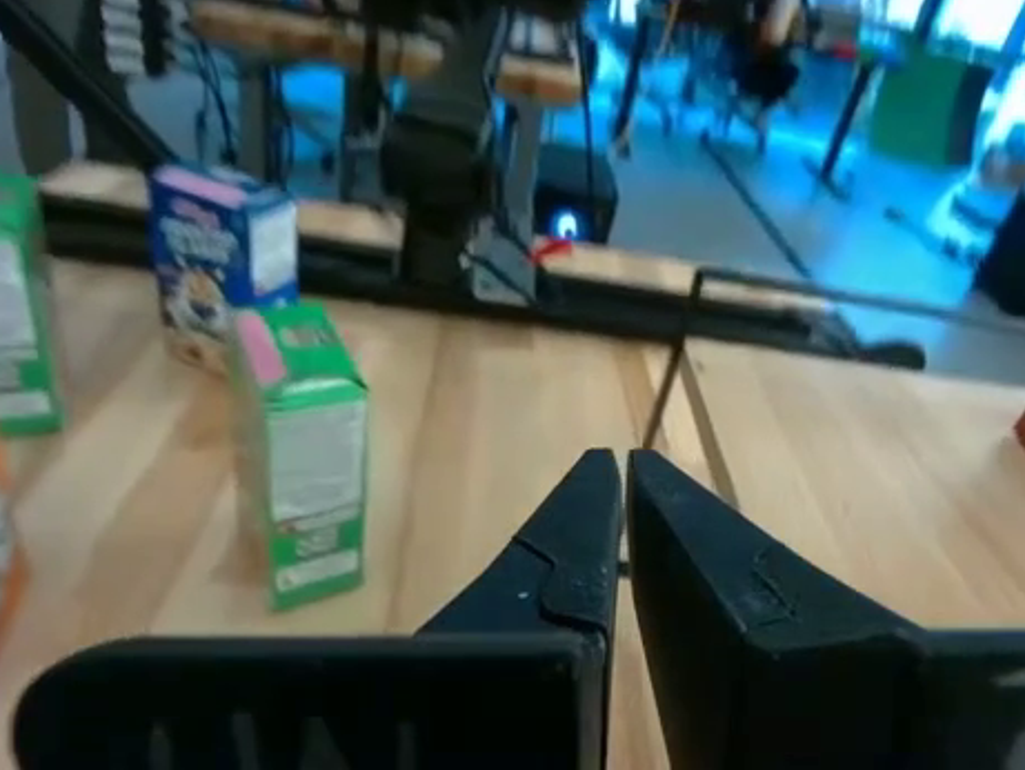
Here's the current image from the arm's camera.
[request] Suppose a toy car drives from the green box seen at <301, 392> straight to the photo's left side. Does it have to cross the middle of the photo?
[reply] no
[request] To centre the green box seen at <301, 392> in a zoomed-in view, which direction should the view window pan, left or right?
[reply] left
